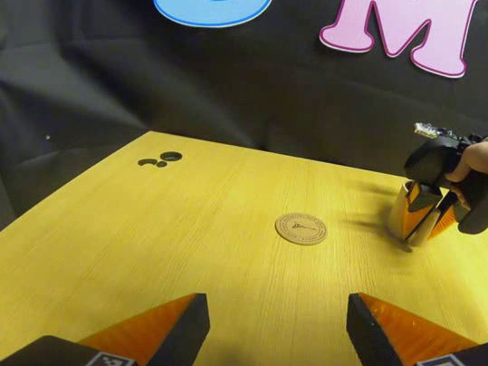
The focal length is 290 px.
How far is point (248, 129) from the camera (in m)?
0.69
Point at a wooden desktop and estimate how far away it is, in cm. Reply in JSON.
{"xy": [110, 245], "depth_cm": 34.0}
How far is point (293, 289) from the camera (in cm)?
34.4
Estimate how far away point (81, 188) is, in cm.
43.8
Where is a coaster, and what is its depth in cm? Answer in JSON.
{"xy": [301, 229], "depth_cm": 47.4}
